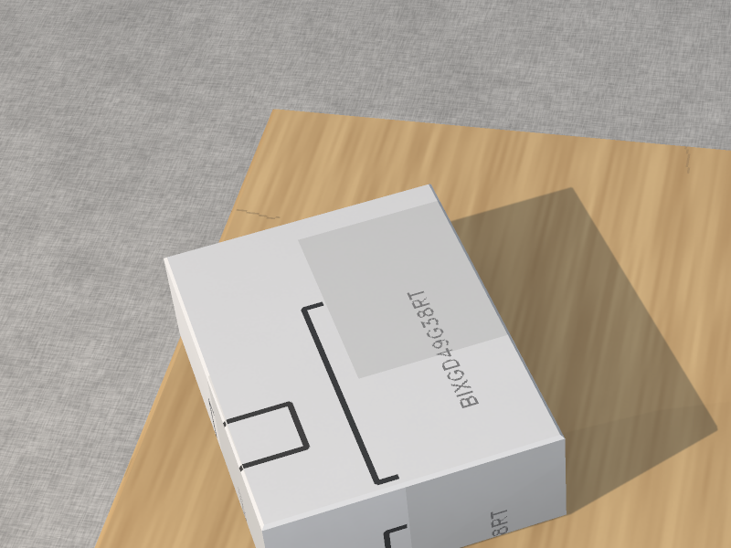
<question>Let me know the depth of the box @ (366, 383).</question>
<answer>Roughly 451 mm from the viewpoint.</answer>
<question>Could you estimate how far the spot at (493, 406) is from the camera?</question>
<answer>I'd estimate 443 mm.</answer>
<question>Given the spot at (207, 240) and the spot at (513, 423), return the one closer to the camera.</question>
<answer>The closer one is the spot at (513, 423).</answer>
<question>How far from the camera would you say the spot at (217, 256) is?</question>
<answer>Roughly 485 mm.</answer>
<question>Estimate the camera's range to the spot at (312, 220).</question>
<answer>The depth is 491 mm.</answer>
<question>please estimate depth for the spot at (487, 437)</question>
<answer>Approximately 437 mm.</answer>
<question>If I drew a straight line from the spot at (217, 256) to the spot at (493, 406), how long would it be?</question>
<answer>Just about 85 mm.</answer>
<question>Please report the distance between the lens and the spot at (283, 352).</question>
<answer>I'd estimate 460 mm.</answer>
